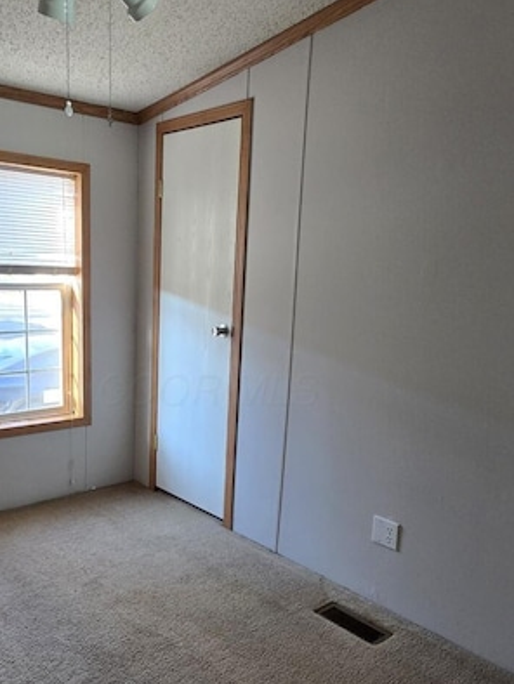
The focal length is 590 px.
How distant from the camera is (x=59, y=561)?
275 centimetres

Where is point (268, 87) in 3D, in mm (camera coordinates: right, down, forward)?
(34, -1170, 2906)

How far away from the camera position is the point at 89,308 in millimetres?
3538

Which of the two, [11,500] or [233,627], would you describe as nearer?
[233,627]

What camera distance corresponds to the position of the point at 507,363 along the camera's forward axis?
2.17 metres

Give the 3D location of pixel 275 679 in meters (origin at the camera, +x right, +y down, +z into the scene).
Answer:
(0.06, 1.22, 2.05)

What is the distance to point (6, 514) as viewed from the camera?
10.6 ft

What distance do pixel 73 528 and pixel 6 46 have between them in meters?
2.38

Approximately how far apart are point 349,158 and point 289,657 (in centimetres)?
202

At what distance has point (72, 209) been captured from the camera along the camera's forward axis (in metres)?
3.48

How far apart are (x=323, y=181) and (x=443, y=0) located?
752mm

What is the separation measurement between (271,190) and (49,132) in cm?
135

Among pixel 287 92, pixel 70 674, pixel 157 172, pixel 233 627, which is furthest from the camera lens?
pixel 157 172

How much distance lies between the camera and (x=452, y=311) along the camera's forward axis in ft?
7.55

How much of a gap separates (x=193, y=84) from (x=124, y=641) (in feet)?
9.00

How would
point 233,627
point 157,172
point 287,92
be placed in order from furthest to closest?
point 157,172, point 287,92, point 233,627

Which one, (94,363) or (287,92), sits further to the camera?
(94,363)

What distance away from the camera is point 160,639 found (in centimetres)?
222

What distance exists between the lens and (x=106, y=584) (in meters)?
2.59

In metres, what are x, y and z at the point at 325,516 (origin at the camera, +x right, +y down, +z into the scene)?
(0.31, 0.83, 2.74)

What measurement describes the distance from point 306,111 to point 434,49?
0.60 m

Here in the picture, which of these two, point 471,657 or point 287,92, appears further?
point 287,92

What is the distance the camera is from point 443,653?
2263mm
